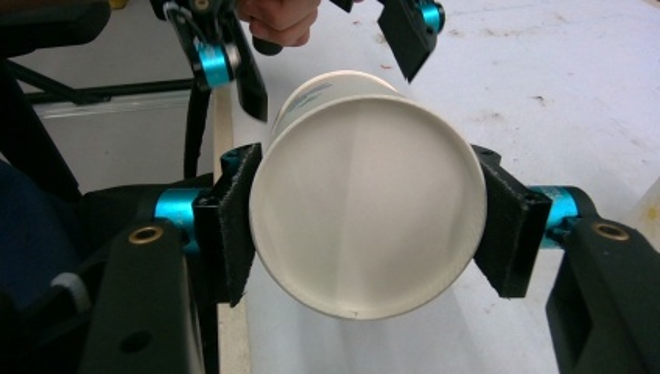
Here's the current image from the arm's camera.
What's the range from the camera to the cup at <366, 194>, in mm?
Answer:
83mm
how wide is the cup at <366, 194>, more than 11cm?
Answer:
no
